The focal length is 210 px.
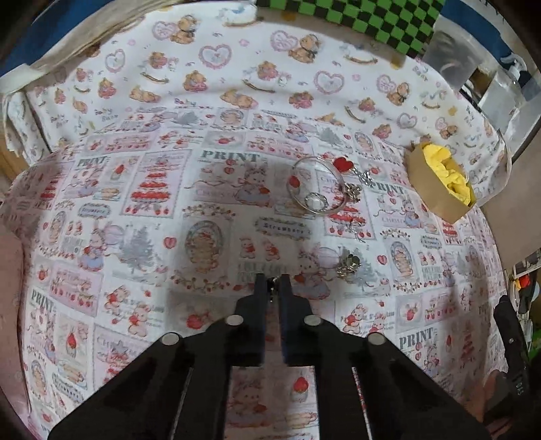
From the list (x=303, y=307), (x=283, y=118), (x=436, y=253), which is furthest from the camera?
(x=283, y=118)

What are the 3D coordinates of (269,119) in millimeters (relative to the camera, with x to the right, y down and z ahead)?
(0, -127, 226)

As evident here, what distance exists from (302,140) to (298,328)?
0.198 meters

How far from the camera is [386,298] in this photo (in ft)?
0.475

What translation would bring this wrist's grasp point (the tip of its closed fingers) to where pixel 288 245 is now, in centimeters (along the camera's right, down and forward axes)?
(1.5, -2.0, 2.2)

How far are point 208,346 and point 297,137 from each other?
0.715 feet

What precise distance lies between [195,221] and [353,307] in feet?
0.442

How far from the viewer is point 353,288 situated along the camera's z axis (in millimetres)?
146

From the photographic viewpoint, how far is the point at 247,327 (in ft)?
0.255

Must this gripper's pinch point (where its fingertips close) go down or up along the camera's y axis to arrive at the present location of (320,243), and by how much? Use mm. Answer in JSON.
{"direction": "up", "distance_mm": 21}

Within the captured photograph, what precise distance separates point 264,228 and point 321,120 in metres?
0.189

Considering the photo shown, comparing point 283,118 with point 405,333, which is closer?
point 405,333

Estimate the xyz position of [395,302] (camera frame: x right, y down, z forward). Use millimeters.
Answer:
(108, 65, 144)

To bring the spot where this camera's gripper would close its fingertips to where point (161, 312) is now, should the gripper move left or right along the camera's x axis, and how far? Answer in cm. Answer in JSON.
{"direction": "left", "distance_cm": 7.2}

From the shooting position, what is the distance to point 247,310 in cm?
8.8

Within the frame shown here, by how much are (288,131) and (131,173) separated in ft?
0.576

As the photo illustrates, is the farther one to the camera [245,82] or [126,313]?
[245,82]

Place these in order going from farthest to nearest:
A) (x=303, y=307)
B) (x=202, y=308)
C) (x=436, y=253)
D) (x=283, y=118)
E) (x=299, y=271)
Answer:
1. (x=283, y=118)
2. (x=436, y=253)
3. (x=299, y=271)
4. (x=202, y=308)
5. (x=303, y=307)

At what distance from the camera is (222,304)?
0.413ft

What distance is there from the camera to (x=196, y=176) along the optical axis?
167 millimetres

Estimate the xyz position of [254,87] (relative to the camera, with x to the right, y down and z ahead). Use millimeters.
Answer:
(-17, -163, 205)

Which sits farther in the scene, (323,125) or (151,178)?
(323,125)

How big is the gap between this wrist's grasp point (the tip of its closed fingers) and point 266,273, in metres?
0.009

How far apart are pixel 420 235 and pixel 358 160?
11.4 centimetres

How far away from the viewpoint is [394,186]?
0.213 metres

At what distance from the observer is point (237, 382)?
0.339ft

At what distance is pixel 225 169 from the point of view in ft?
0.576
